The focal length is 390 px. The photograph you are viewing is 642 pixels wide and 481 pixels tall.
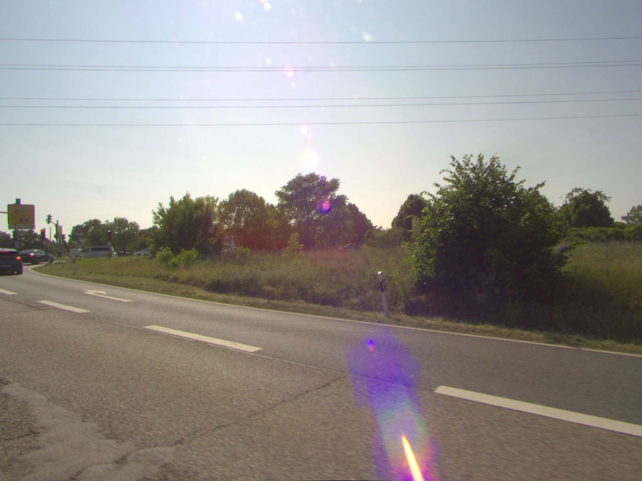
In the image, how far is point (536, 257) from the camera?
31.3ft

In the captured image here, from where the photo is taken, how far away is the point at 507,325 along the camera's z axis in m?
8.92

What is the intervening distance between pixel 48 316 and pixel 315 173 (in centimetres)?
4174

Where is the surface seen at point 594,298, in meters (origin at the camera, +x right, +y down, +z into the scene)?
(6.51, 1.32, 9.00)

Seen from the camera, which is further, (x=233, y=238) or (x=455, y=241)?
(x=233, y=238)

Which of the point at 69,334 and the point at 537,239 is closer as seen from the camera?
the point at 69,334

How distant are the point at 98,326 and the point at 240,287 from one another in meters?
7.45

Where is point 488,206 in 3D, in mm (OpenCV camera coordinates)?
(4207, -837, 9720)

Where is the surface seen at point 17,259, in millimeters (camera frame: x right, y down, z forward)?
(-17879, 1122, 24251)

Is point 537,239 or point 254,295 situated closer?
point 537,239

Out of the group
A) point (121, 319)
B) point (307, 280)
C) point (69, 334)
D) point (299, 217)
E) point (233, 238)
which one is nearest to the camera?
point (69, 334)

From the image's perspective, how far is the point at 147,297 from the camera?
12886 millimetres

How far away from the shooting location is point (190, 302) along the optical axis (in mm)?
11778

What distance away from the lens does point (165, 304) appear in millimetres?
11053

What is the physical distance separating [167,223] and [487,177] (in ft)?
126

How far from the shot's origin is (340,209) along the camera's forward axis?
164 ft

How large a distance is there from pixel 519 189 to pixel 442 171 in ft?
7.05

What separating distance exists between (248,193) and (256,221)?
527cm

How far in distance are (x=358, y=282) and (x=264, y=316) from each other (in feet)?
12.9

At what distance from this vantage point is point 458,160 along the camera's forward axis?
1117 cm

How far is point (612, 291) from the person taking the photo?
8987 mm

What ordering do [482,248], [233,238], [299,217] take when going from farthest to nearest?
1. [233,238]
2. [299,217]
3. [482,248]

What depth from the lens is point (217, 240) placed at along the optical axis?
46.3 m
